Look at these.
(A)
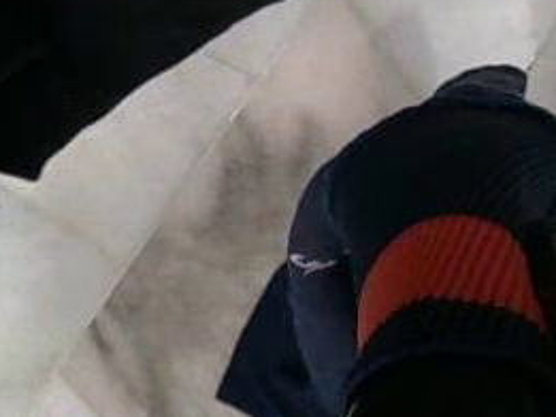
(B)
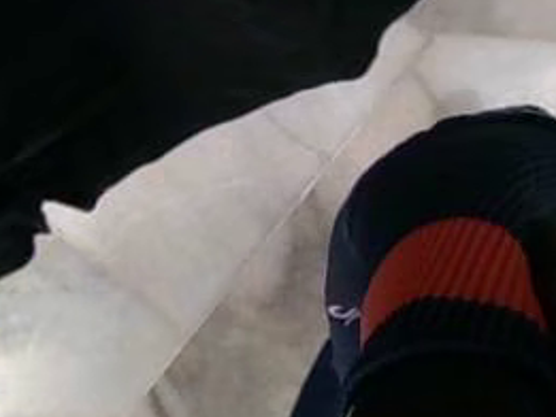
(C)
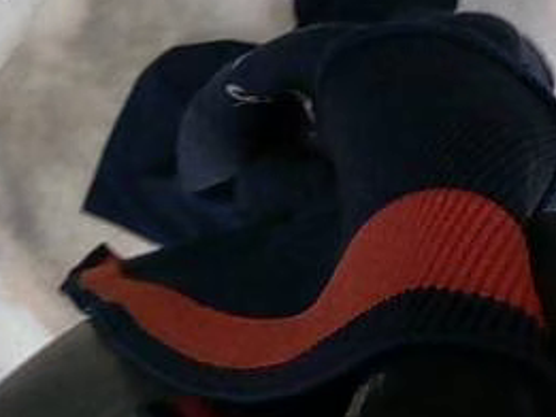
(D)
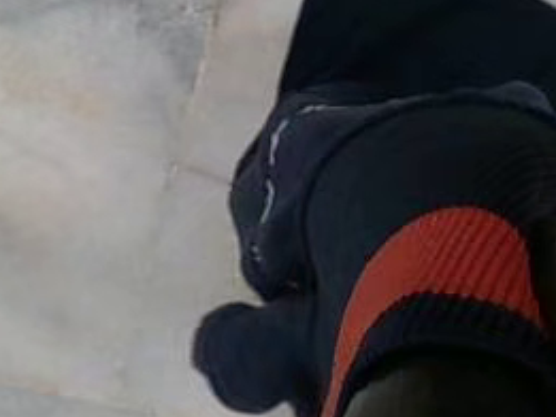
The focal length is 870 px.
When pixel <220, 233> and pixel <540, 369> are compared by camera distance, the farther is pixel <220, 233>.
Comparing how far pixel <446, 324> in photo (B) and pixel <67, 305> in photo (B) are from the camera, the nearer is pixel <446, 324> in photo (B).
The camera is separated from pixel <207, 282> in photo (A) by 661 millimeters.
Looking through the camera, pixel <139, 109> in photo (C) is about 611 millimeters away.
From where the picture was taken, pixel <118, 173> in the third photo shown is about 616 millimeters away.
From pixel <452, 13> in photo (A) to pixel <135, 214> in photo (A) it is 284 millimeters.
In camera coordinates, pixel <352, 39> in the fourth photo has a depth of 658 millimeters.
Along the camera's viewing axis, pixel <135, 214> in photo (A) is 680 millimeters out.
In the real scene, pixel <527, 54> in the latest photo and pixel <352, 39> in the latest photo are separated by 133 millimeters, point to point.
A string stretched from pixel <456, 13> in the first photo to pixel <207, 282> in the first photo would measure 273 millimeters.
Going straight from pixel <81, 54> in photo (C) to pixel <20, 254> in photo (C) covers 153 millimeters.
